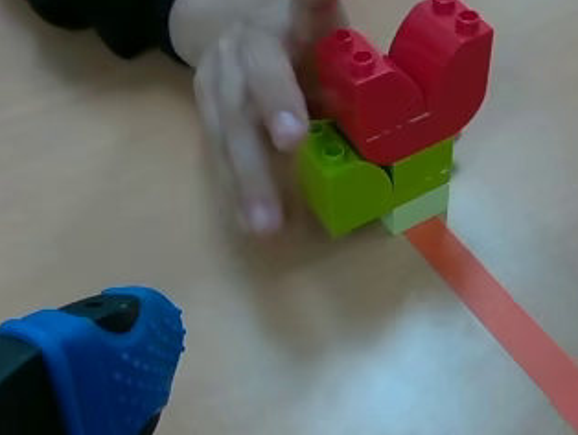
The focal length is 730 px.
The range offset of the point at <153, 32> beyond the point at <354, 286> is 9.2 cm.
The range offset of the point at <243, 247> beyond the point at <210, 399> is 4.7 cm.
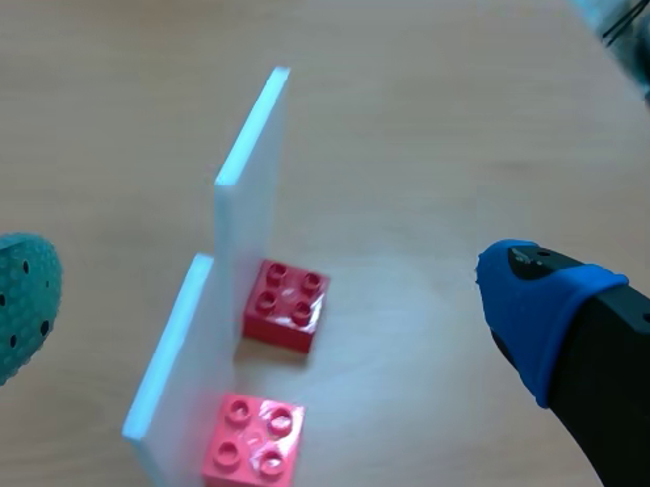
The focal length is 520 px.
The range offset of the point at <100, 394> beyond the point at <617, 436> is 14.1 cm.
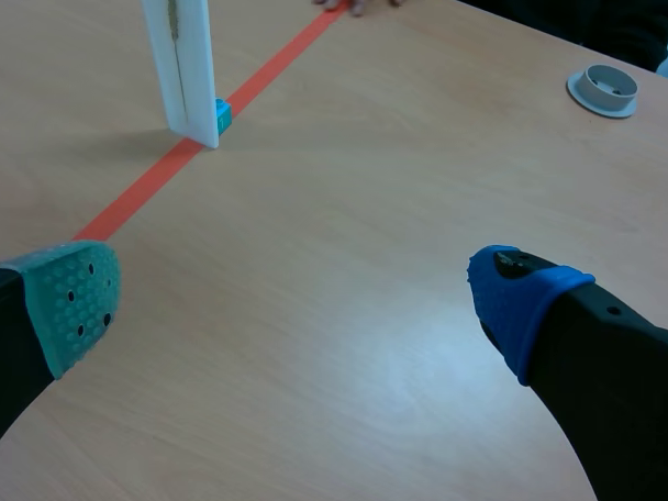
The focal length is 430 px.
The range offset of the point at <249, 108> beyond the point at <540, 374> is 30.8 cm.
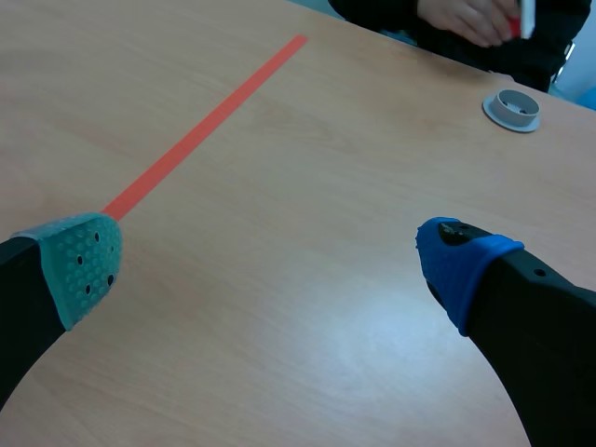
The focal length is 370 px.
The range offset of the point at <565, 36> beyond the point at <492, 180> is 17.2 cm.
